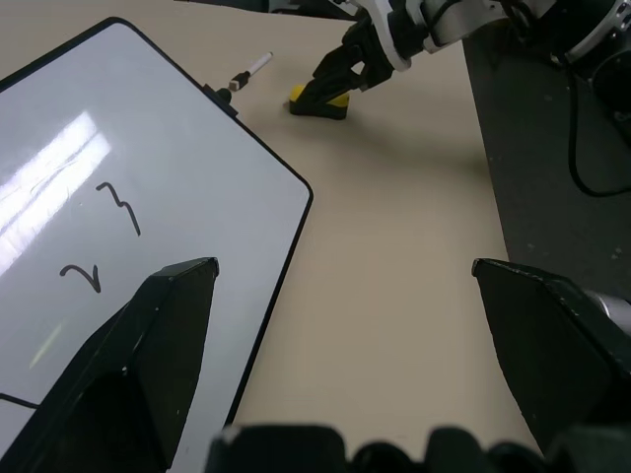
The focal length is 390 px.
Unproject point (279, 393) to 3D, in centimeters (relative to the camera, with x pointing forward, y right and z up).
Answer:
(22.6, -2.0, -9.0)

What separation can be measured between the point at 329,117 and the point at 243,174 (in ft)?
0.640

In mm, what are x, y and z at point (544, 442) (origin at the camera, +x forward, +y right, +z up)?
(74, 44, -39)

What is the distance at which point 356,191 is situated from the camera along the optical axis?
357mm

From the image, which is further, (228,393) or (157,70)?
(157,70)

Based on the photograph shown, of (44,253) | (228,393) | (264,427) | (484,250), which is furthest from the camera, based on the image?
(484,250)

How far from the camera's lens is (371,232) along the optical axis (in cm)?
32.4

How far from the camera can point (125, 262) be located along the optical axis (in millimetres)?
195

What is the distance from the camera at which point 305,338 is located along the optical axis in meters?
0.252

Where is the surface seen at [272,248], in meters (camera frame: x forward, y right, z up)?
(0.265, -0.028, -0.006)

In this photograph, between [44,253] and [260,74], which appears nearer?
[44,253]

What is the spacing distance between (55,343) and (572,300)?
186 millimetres

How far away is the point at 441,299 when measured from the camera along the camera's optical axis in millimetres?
285

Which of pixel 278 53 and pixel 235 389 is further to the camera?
pixel 278 53

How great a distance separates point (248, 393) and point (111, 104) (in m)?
0.185

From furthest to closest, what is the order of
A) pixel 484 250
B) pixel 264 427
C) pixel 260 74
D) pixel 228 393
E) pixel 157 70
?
pixel 260 74
pixel 484 250
pixel 157 70
pixel 228 393
pixel 264 427

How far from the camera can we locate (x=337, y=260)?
0.299 metres

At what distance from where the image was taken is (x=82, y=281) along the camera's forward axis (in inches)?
7.06

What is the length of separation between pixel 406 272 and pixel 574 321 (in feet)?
0.769

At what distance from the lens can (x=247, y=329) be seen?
0.229m

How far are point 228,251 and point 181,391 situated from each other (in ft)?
0.546

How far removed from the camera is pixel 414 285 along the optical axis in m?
0.292

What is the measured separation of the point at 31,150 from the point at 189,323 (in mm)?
162
